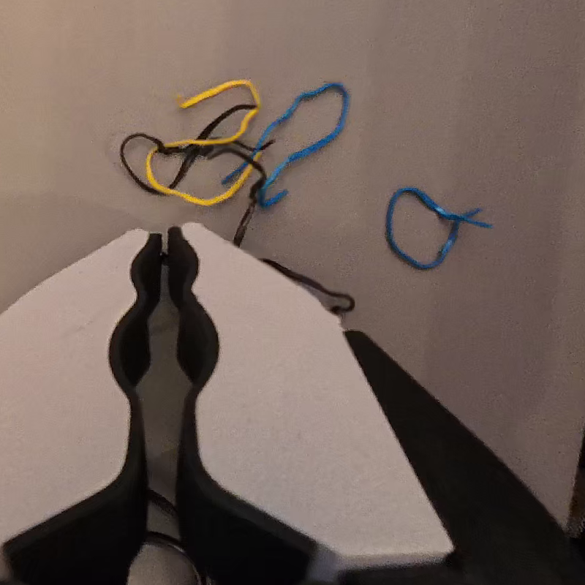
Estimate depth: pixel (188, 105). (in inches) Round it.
6 inches.
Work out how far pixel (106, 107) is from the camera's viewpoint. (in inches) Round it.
5 inches.
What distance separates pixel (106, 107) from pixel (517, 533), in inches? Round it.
5 inches.
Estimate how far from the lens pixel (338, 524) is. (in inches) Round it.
3 inches.
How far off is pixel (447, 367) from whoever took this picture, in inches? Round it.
7 inches.
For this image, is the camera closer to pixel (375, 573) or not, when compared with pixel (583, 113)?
Yes.
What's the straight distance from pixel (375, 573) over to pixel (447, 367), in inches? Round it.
5 inches.
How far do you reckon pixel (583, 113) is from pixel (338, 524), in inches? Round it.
6 inches.
